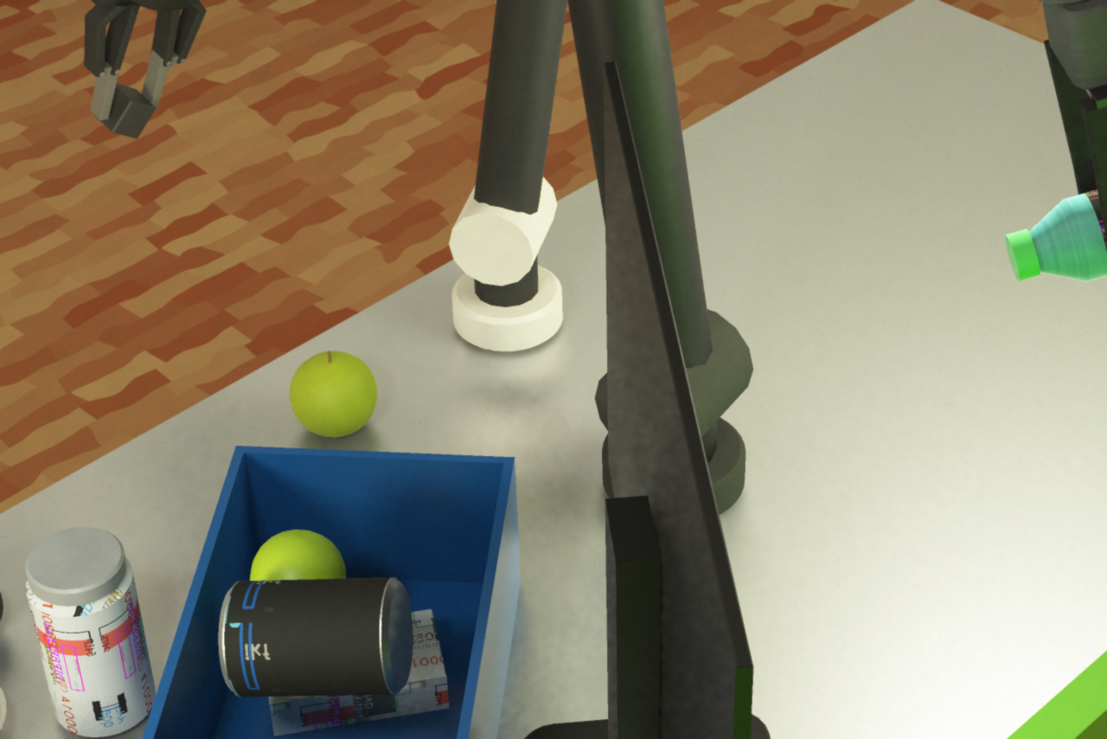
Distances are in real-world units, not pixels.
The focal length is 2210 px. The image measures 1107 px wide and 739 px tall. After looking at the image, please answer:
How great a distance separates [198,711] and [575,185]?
1.947m

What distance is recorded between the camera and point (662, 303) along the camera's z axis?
1.169 meters

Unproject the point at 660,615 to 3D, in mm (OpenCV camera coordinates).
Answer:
(62, 142, 1275)

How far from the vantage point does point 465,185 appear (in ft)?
10.939

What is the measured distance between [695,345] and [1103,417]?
0.374 m

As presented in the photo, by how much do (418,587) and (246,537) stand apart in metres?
0.133

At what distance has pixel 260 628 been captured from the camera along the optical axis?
4.533ft

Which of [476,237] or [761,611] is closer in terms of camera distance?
[761,611]

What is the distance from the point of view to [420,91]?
11.669ft

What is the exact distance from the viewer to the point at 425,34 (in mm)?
3704

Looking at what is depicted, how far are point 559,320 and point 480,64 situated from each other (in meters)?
1.817

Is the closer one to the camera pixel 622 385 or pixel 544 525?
pixel 622 385

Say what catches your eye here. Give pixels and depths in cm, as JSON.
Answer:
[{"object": "can", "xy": [316, 637], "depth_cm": 137.5}, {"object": "block", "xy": [128, 112], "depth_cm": 183.4}]

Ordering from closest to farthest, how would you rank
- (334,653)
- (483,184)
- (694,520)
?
(694,520), (334,653), (483,184)

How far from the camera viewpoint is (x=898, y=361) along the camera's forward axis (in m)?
1.829

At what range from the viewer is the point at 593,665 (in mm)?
1561

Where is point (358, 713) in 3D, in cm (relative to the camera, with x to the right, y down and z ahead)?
(-13.4, 23.5, 151.3)

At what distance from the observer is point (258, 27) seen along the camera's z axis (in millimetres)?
3737
